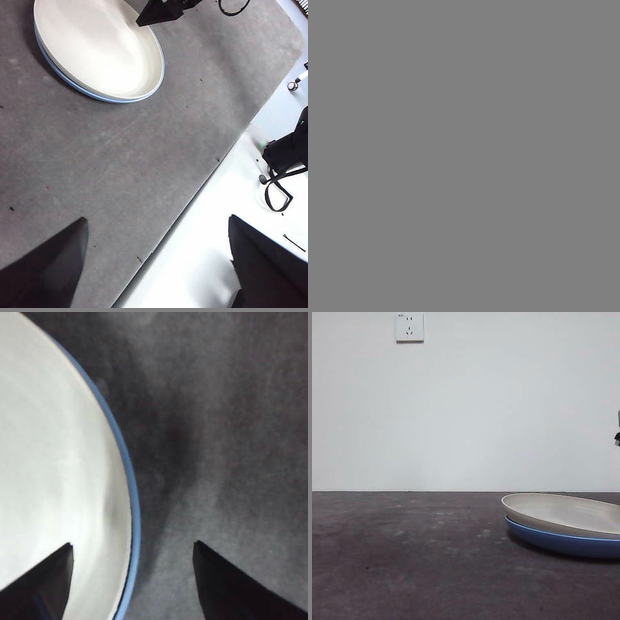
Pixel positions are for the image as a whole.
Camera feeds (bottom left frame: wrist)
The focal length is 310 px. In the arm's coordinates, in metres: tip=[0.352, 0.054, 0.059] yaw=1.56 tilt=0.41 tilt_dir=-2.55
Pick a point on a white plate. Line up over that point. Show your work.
White plate: pixel (1, 471)
Where the gripper would land: (138, 547)
Error right in the image ≈ -0.075 m
Error up in the image ≈ 0.031 m
Image right, in the arm's axes = (cos(yaw), sin(yaw)) = (cos(1.56), sin(1.56)) = (0.011, 1.000)
Image up, in the arm's axes = (-sin(yaw), cos(yaw)) = (-1.000, 0.011)
Move = error right × image right + error up × image up = -0.075 × (0.011, 1.000) + 0.031 × (-1.000, 0.011) = (-0.032, -0.075) m
Target = tip + move = (0.352, 0.054) + (-0.032, -0.075) = (0.320, -0.021) m
Distance to move = √((-0.032)² + (-0.075)²) = 0.082 m
Lined up already (within 0.02 m)? 0.082 ≥ 0.02, so no
